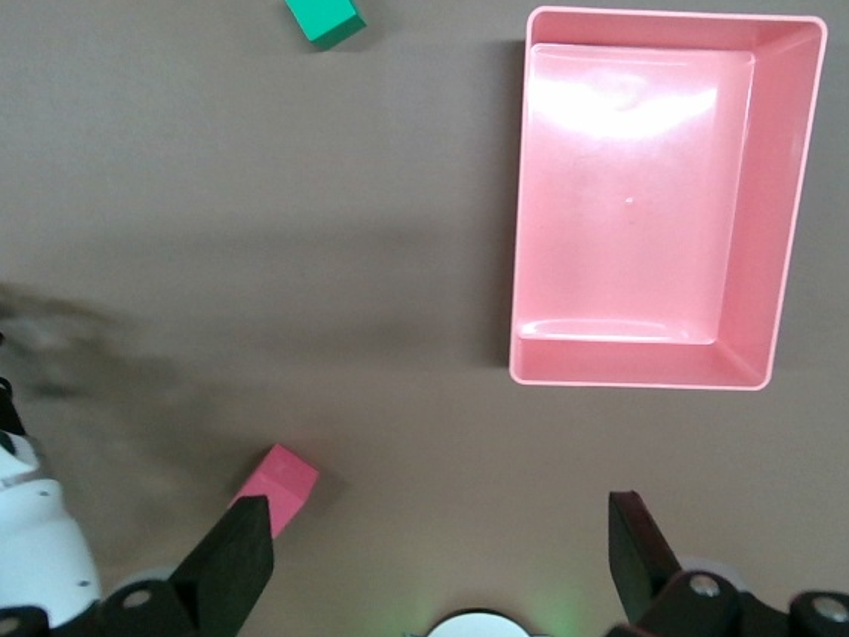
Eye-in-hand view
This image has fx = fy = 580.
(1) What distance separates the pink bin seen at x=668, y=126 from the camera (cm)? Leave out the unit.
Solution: 56.9
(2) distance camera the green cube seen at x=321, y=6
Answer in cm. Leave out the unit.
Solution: 49.6
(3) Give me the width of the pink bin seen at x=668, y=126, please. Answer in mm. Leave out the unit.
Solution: 253
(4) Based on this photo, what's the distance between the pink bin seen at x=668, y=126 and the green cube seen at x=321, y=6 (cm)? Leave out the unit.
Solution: 34.4
